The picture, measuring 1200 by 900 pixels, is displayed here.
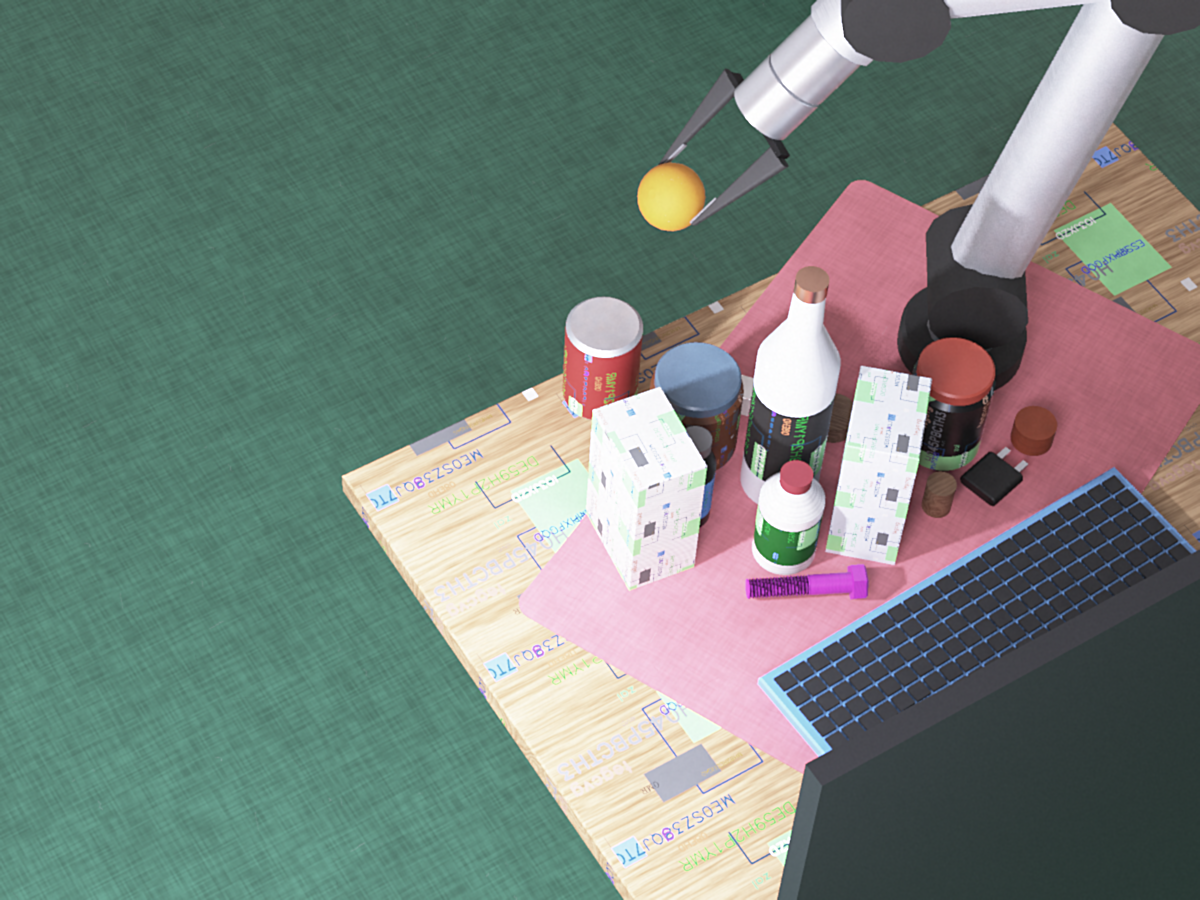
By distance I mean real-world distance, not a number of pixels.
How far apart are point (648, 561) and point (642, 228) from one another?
1.247 meters

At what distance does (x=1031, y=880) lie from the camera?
7.365ft

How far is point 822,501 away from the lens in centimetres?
249.3

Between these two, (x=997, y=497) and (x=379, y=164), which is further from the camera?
(x=379, y=164)

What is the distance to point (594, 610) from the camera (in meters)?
2.517

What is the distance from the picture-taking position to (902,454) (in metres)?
2.426

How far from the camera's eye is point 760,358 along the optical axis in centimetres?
245.9

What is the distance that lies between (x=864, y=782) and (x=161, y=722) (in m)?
1.506

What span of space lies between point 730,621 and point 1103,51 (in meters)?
0.621

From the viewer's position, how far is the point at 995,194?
2.508 meters

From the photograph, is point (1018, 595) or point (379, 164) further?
point (379, 164)

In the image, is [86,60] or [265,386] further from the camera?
[86,60]

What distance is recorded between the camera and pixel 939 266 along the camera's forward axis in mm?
2603

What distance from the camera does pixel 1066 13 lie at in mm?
3964

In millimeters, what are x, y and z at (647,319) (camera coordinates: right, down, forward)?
(63, -173, 3589)

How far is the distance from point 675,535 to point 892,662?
0.230 metres

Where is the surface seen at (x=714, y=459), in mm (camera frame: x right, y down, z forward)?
(107, 9, 2517)
